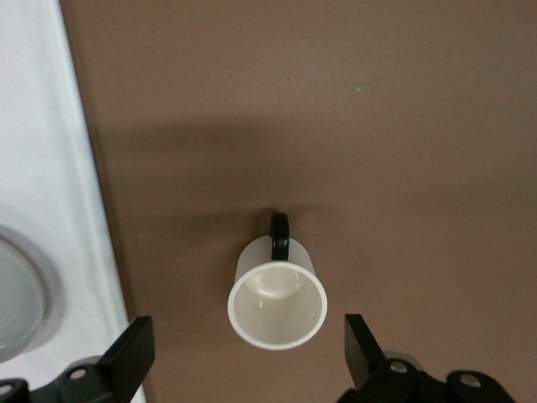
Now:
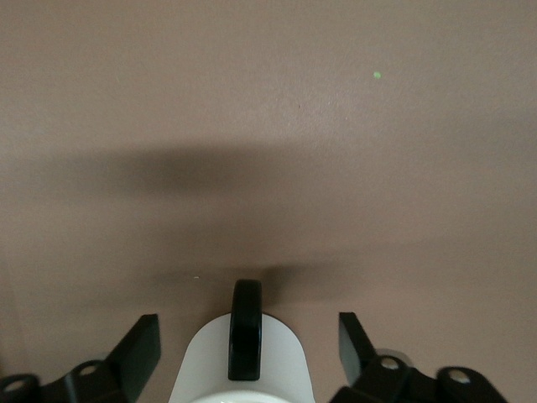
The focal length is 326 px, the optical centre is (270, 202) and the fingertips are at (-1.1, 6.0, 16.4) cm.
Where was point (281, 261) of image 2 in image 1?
[294, 203]
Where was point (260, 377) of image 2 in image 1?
[288, 259]
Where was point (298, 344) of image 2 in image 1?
[307, 253]
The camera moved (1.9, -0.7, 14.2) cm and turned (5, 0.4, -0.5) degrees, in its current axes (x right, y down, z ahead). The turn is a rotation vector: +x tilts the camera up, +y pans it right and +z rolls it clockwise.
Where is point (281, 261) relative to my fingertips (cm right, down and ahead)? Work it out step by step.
In image 1: (294, 203)
Lens distortion: small
Without the rotation = (294, 203) rotated by (-5, -0.4, 0.5) degrees = (292, 232)
Disparity in y = 232 - 261 = -29 px
Pixels from centre = 232 - 202 = 30 px
Depth = (focal length × move down - pixels from centre × move ahead) / disparity = (326 × (-0.7) - 30 × 14.2) / (-29) = (-228.2 - 426) / (-29) = -654.2 / (-29) = 22.6 cm
Right of the camera = (x - centre x) × depth / focal length = (281 - 270) × 22.6 / 326 = 0.8 cm
Down from the camera = (y - centre y) × depth / focal length = (261 - 202) × 22.6 / 326 = 4.1 cm
Offset = (right, down, depth) - fingertips = (0.8, 4.1, 22.6) - (-1.1, 6.0, 16.4) = (1.9, -1.9, 6.2) cm
Between the fingers? no
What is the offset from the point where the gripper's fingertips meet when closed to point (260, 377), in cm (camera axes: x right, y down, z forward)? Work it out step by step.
In image 1: (288, 259)
Lens distortion: small
Without the rotation = (288, 259) rotated by (-5, -0.4, 0.5) degrees = (285, 289)
Disparity in y = 289 - 377 = -88 px
Pixels from centre = 289 - 202 = 87 px
Depth = (focal length × move down - pixels from centre × move ahead) / disparity = (326 × (-0.7) - 87 × 14.2) / (-88) = (-228.2 - 1235.4) / (-88) = -1463.6 / (-88) = 16.6 cm
Right of the camera = (x - centre x) × depth / focal length = (260 - 270) × 16.6 / 326 = -0.5 cm
Down from the camera = (y - centre y) × depth / focal length = (377 - 202) × 16.6 / 326 = 8.9 cm
Offset = (right, down, depth) - fingertips = (-0.5, 8.9, 16.6) - (-1.1, 6.0, 16.4) = (0.6, 2.9, 0.2) cm
Between the fingers? no
